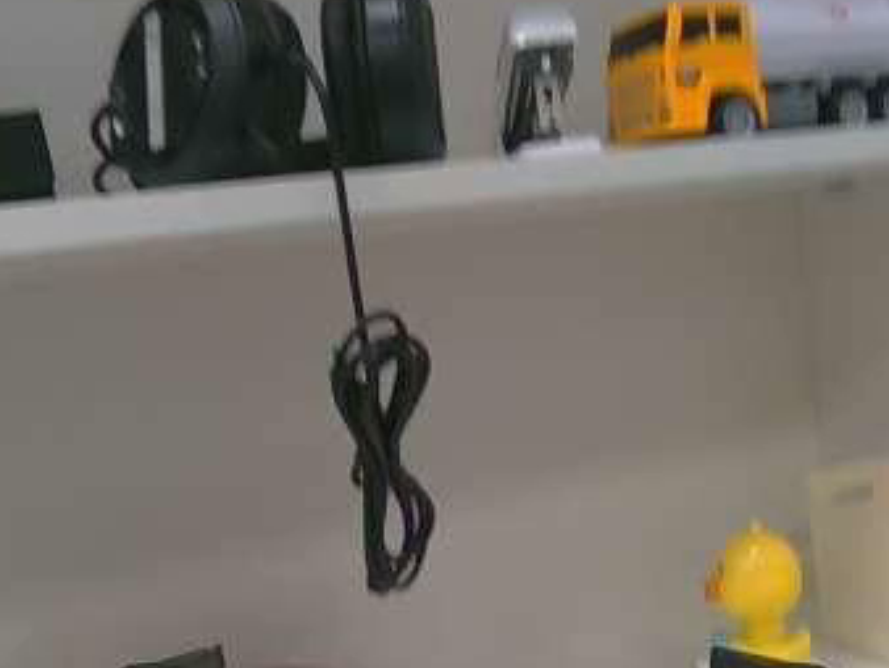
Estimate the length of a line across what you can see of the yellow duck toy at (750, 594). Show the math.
Physical size ≈ 5.4 cm
Endpoints: (709, 600), (800, 589)
Size in the image = √((800 − 709)² + (600 − 589)²) = 92 px
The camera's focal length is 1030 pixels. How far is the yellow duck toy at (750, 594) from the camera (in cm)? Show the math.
Depth = focal length × physical size / size in the image = 1030 × 5.4 / 92 = 60.5 cm
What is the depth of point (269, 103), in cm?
43.2
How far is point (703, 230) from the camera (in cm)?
77.8
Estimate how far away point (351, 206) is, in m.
0.436
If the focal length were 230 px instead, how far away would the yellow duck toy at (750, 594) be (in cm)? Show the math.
Depth = focal length × physical size / size in the image = 230 × 5.4 / 92 = 13.5 cm
